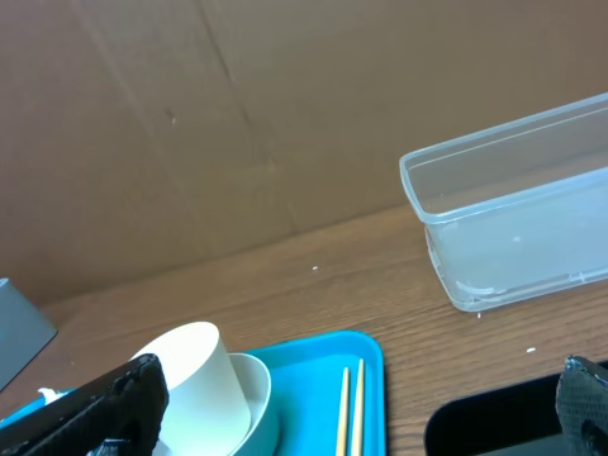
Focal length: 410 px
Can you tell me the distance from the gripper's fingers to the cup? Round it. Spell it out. twenty-three centimetres
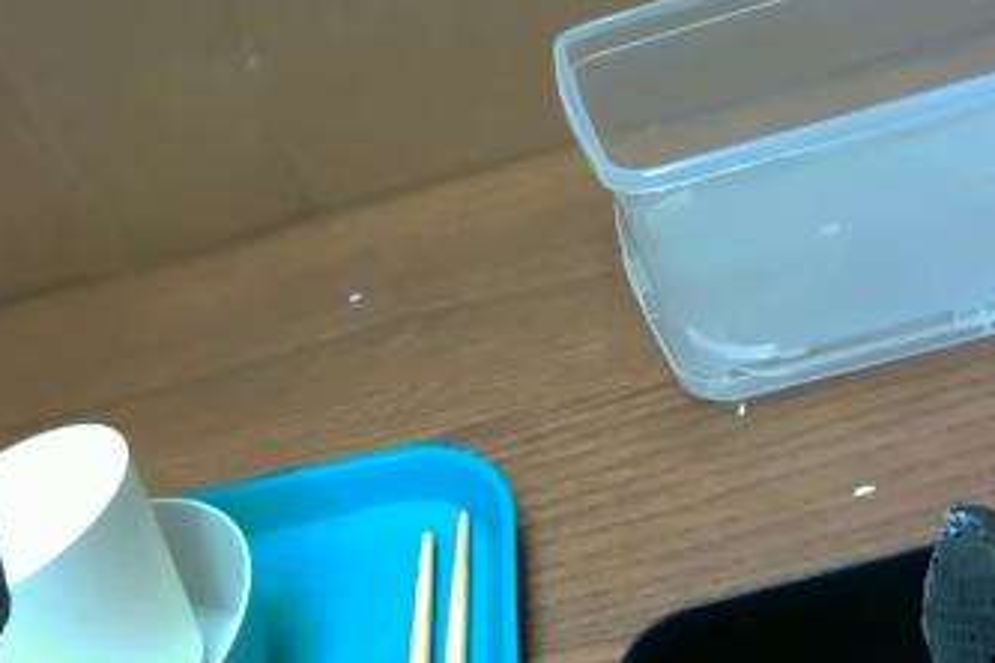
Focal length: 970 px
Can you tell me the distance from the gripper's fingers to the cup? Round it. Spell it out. twenty-three centimetres
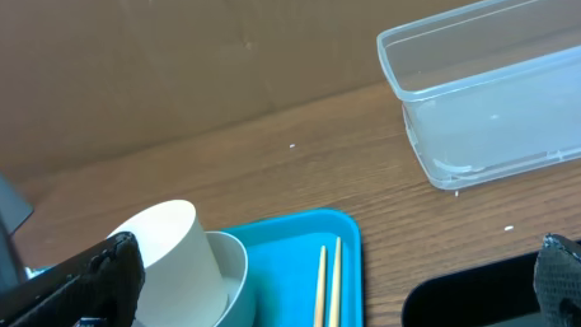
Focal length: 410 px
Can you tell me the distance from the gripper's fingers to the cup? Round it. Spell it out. twenty-three centimetres
